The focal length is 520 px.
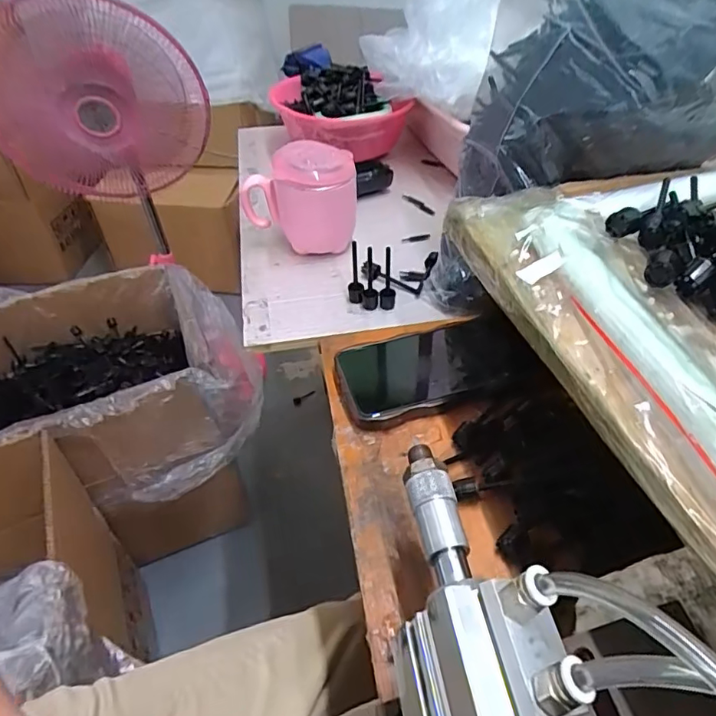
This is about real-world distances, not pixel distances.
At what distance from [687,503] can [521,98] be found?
296mm

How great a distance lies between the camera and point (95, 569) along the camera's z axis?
90.3 cm

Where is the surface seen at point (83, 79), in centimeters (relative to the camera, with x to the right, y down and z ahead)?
(-43.3, -44.3, 84.5)

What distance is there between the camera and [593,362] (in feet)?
0.767

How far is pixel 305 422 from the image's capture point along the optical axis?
1283 mm

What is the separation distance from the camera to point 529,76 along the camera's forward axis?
35.7cm

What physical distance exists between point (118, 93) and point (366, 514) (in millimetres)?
796

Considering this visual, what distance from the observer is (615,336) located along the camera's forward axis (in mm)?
231

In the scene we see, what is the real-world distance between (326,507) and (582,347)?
0.987m

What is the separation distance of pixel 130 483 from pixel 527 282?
2.450ft

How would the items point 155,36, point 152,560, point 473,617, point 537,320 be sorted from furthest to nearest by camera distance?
point 152,560 → point 155,36 → point 537,320 → point 473,617

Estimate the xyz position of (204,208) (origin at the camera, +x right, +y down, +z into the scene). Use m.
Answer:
(-0.428, -0.419, 1.482)

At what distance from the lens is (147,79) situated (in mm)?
901

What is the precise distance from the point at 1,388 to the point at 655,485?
1.075 metres

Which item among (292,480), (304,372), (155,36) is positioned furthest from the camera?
(304,372)

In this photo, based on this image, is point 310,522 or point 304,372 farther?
point 304,372

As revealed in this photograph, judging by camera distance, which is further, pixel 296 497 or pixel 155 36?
pixel 296 497

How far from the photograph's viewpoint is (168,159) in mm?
1050

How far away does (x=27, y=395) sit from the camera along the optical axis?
3.120 feet

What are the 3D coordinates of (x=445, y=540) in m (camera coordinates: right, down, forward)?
(0.041, 0.086, 0.247)

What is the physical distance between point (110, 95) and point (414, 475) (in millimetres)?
828

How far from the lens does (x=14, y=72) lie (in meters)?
0.821

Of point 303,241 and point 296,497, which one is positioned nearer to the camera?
point 303,241
